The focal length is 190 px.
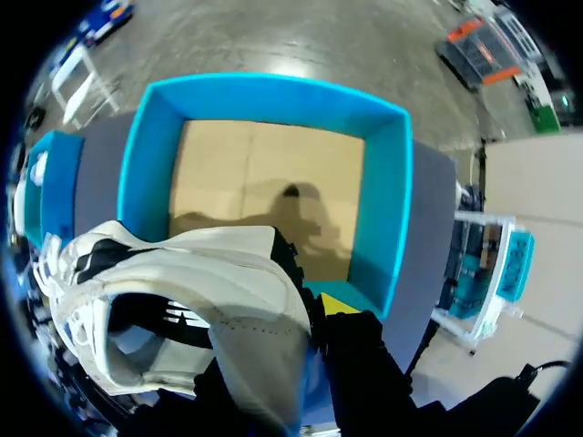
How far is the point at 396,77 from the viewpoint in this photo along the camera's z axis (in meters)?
1.19

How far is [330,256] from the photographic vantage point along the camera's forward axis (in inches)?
13.87

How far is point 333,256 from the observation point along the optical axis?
0.35m

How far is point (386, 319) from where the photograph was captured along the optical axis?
39.9 centimetres

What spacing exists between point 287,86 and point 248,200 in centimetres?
19.5

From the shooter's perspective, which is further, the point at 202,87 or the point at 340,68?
the point at 340,68

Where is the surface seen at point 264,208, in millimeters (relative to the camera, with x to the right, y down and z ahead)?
(-68, -27, 324)

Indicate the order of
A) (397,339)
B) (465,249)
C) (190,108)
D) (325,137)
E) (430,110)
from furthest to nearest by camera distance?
(430,110) → (465,249) → (397,339) → (325,137) → (190,108)

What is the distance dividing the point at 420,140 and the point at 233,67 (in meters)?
1.56

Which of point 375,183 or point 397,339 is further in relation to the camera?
point 397,339

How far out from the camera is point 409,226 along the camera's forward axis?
0.39 metres

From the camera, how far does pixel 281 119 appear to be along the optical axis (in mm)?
296

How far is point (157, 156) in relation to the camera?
22.2cm

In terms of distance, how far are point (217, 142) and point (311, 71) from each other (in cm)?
125.4

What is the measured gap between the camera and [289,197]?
0.33 metres

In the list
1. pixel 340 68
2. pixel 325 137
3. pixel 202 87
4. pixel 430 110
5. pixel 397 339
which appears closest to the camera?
pixel 202 87

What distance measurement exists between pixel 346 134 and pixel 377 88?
1326mm

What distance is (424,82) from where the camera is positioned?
124.4cm

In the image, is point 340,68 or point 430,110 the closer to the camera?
point 340,68

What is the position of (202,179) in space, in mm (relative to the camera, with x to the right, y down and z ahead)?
(-179, -78, 298)

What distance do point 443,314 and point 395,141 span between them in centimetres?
141.4

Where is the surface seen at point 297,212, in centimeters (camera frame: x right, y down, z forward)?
(-1.2, -2.0, 33.4)

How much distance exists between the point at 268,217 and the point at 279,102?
0.622 feet
